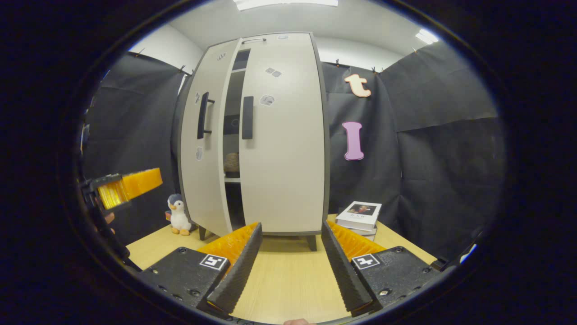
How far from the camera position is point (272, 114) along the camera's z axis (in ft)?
1.297

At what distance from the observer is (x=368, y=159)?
0.947m

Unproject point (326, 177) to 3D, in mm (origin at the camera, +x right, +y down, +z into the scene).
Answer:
(111, 38, 423)

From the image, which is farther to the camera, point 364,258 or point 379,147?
point 379,147

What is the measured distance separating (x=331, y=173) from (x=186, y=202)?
2.796ft

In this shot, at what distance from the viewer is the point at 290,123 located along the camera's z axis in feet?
1.315

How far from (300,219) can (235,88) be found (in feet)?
2.236

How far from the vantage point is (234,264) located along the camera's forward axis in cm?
6.8

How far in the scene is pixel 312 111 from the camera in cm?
40.2

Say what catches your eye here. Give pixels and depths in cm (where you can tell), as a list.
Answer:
- shoe cabinet (270, 135): 40.1 cm
- counter (288, 280)

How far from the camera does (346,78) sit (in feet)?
3.016

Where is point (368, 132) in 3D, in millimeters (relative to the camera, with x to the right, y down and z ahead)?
(591, -287, 929)

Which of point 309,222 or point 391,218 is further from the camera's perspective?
point 391,218

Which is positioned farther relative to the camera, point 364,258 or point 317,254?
point 317,254

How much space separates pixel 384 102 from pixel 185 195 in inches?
56.86

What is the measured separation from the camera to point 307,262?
36.7cm

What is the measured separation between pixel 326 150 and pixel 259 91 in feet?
0.968

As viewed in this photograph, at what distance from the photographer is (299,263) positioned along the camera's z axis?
0.367 m
